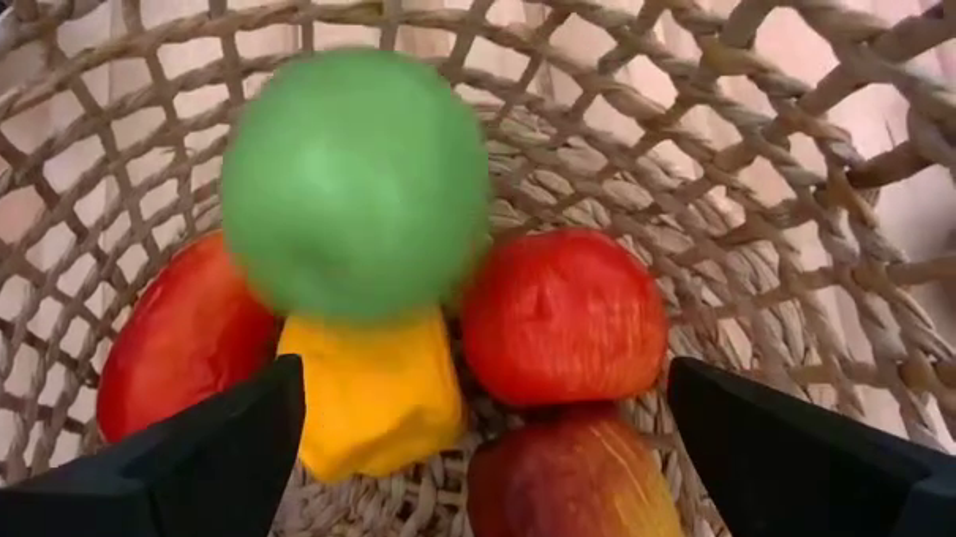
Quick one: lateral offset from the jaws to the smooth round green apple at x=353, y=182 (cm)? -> 3.2 centimetres to the left.
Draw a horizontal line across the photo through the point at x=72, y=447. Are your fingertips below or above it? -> Above.
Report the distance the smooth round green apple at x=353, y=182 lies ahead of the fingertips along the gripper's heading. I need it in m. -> 0.021 metres.
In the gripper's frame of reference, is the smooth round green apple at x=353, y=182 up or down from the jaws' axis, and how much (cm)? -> 3.7 centimetres up.
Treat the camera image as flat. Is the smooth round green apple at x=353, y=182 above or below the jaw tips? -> Above.
